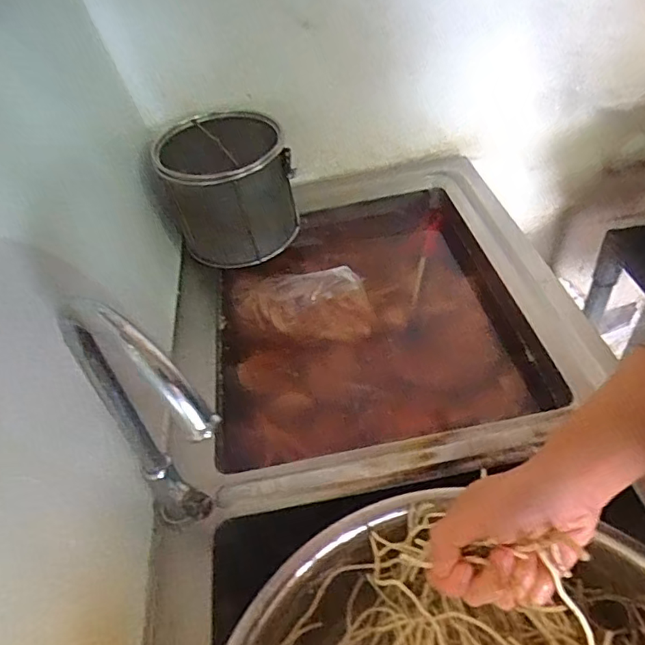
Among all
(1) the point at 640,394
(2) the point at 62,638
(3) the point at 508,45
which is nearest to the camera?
(1) the point at 640,394

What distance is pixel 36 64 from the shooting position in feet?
1.650

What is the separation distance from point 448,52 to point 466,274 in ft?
1.128

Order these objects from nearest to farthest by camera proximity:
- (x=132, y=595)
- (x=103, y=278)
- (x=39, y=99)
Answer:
(x=132, y=595) → (x=39, y=99) → (x=103, y=278)

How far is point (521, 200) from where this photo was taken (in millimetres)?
1051

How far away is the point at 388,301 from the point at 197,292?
0.968ft

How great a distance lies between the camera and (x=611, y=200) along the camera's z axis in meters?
1.090

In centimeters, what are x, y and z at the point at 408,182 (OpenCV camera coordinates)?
(15.6, -25.4, 94.1)

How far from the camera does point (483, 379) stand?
0.691 m

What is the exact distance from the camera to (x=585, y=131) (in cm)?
95.9

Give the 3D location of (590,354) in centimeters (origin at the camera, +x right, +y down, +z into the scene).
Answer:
(67.7, 8.1, 131.5)

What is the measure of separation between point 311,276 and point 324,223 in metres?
0.149

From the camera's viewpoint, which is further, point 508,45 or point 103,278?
point 508,45

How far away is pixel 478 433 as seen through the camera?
553 mm

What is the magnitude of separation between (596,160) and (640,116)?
0.323 feet

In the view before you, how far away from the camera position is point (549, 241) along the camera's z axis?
1134mm

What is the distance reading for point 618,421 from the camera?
0.322 meters

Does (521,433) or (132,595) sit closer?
(132,595)

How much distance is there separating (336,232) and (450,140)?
0.269m

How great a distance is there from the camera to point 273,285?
0.840 metres

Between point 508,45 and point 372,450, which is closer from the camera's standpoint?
point 372,450

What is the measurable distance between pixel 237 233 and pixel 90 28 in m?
0.382

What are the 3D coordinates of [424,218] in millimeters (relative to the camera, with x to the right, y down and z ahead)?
(181, -184, 916)
